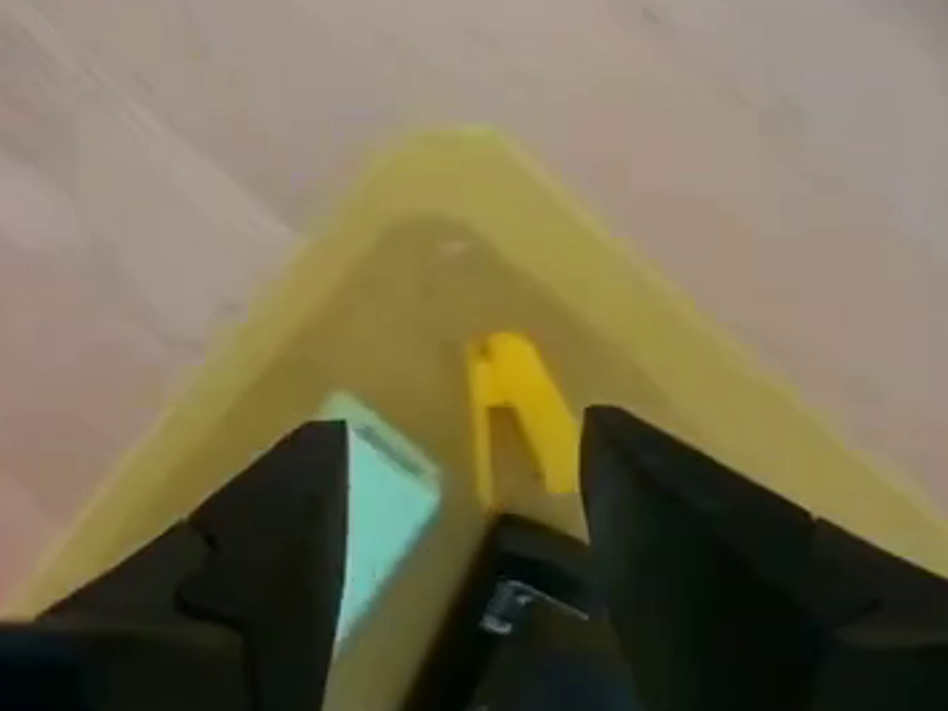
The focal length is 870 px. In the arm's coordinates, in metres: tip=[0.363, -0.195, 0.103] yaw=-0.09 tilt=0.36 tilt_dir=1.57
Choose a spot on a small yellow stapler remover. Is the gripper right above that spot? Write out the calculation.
Small yellow stapler remover: at (517, 403)
Where the gripper would land: (440, 375)
Error right in the picture: about 0.019 m
Error up in the picture: about -0.006 m
Picture right, in the arm's axes = (cos(yaw), sin(yaw)) = (cos(-0.09), sin(-0.09)) = (0.996, -0.090)
Picture up, in the arm's axes = (-sin(yaw), cos(yaw)) = (0.090, 0.996)
Move = error right * picture right + error up * picture up = 0.019 * (0.996, -0.090) + (-0.006) * (0.090, 0.996) = (0.018, -0.008) m
Goal = tip + move = (0.363, -0.195) + (0.018, -0.008) = (0.381, -0.203) m
Length of the move = sqrt(0.018^2 + (-0.008)^2) = 0.01970 m
Lined up (within 0.02 m)? 0.01970 < 0.02, so yes
